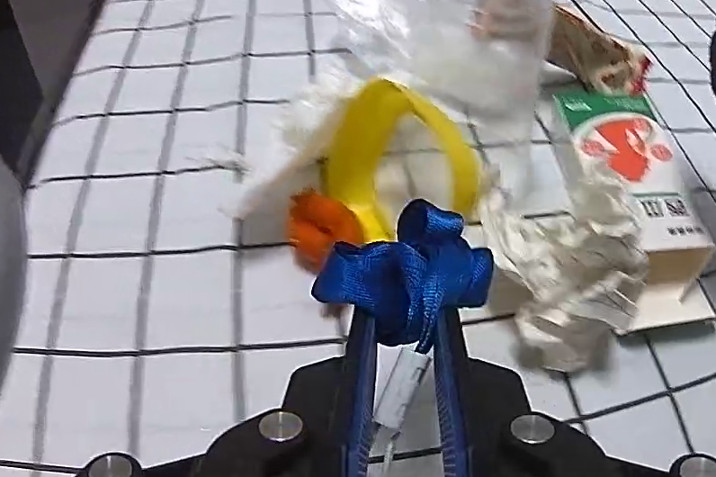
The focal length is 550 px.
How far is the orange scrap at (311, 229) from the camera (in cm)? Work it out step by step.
Physical span ≈ 2.6 cm
Endpoints: (290, 245), (345, 206)
Apparent span = √((345 − 290)² + (245 − 206)²) = 67 px
Distance = focal length × physical span / apparent span = 550 × 2.6 / 67 = 21.3 cm
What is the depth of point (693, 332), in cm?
20.2
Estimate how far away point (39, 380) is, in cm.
16.5
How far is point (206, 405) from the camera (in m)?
0.172
